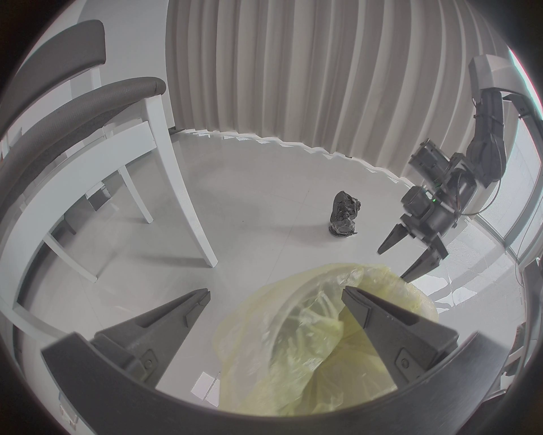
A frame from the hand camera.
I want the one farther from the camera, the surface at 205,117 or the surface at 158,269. the surface at 205,117
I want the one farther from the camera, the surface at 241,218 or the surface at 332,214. the surface at 241,218
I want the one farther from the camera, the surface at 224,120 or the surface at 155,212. the surface at 224,120
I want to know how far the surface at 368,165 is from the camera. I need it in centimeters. approx. 111.9 cm
